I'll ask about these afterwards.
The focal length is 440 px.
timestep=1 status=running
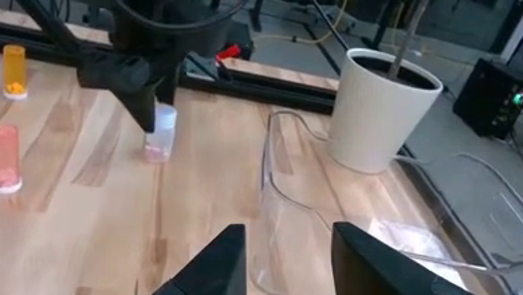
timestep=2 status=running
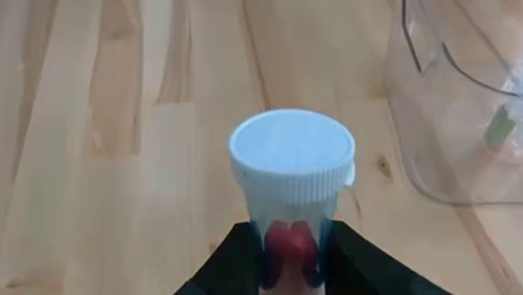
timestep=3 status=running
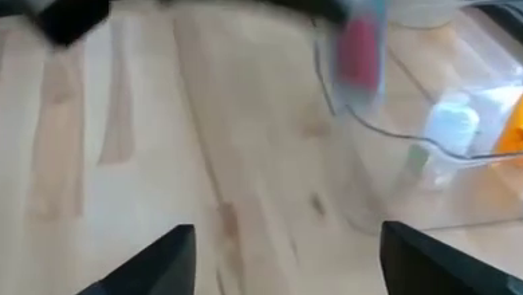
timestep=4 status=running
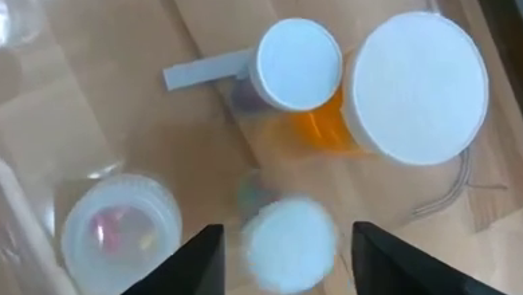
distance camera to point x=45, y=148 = 6.7 inches
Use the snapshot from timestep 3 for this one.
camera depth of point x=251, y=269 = 11.4 inches
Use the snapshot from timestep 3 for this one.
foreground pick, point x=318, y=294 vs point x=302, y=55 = point x=318, y=294
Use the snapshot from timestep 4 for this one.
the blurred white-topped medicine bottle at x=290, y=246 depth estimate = 4.5 inches
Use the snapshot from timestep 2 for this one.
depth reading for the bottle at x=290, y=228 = 3.5 inches
